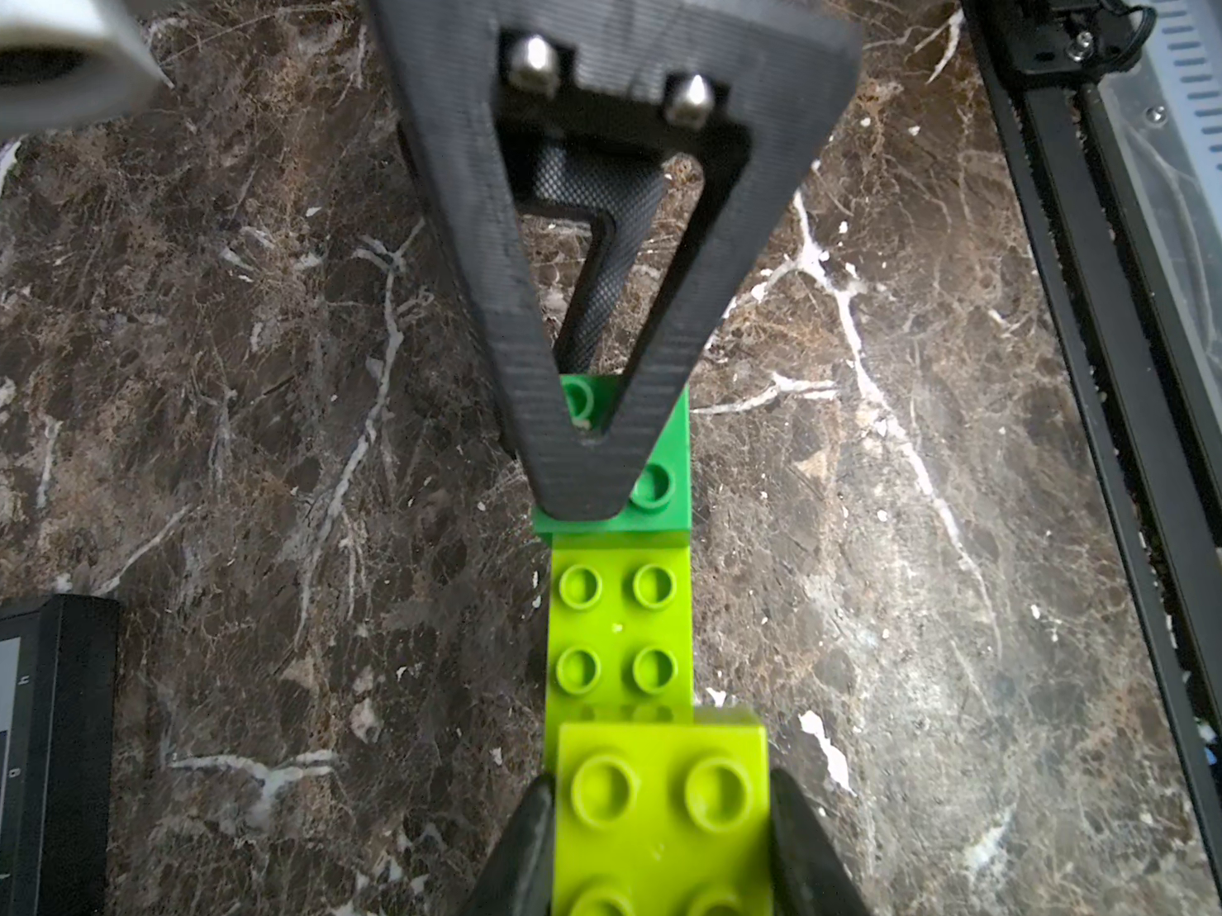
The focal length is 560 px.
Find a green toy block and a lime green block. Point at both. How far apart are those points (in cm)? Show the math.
Green toy block: pixel (655, 510), depth ≈ 10.7 cm
Lime green block: pixel (660, 834), depth ≈ 7.9 cm
Difference across the image ≈ 4.2 cm
Depth difference = 10.7 - 7.9 = 2.8 cm
Distance = √(difference across the image² + depth difference²) = √(4.2² + 2.8²) = 5.0 cm
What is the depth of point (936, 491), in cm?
25.3
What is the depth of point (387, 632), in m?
0.25
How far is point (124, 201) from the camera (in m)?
0.32
